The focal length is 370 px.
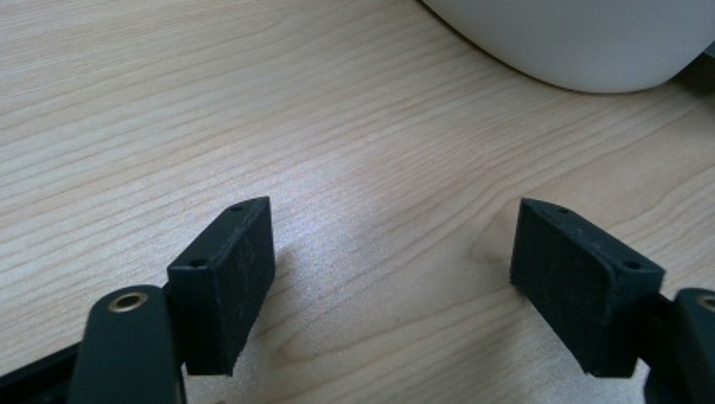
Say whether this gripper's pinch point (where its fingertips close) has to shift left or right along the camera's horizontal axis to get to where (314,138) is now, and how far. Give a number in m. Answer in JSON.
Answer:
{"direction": "left", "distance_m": 0.025}

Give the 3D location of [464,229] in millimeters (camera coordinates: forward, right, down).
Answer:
(112, 33, 8)

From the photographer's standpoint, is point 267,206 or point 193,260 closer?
point 193,260

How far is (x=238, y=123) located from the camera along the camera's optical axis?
131 mm

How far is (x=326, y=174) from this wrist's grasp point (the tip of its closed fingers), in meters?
0.03

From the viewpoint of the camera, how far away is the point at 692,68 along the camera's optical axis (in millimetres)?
150

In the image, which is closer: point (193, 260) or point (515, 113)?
point (193, 260)

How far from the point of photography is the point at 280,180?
120 millimetres

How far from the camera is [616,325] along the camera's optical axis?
2.43 inches

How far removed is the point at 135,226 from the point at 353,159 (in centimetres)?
7.1

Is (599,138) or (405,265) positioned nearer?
(405,265)

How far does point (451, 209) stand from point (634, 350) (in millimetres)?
61

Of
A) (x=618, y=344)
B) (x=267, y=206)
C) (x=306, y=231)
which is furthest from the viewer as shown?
(x=306, y=231)

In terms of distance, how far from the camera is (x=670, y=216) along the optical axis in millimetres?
116

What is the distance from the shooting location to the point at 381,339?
0.10 m

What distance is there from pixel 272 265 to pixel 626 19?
0.13 metres

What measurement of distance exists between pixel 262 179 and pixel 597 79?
12.6 cm

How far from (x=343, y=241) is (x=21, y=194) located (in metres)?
0.10

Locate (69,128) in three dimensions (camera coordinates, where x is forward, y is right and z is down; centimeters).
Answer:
(12.9, -10.2, -2.6)

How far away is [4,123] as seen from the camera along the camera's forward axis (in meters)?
0.13

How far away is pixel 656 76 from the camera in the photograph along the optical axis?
0.13 metres

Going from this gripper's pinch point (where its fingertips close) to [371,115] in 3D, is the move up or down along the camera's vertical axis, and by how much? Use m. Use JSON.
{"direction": "up", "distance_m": 0.040}

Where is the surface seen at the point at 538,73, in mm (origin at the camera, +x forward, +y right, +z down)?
(140, 70, -50)

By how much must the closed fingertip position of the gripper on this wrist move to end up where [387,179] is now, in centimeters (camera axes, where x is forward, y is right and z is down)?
(0.7, 0.0, -1.5)

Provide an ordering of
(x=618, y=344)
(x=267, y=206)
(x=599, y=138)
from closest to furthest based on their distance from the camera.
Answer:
(x=618, y=344) → (x=267, y=206) → (x=599, y=138)

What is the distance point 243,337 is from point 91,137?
0.10m

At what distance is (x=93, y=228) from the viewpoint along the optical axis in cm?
11.0
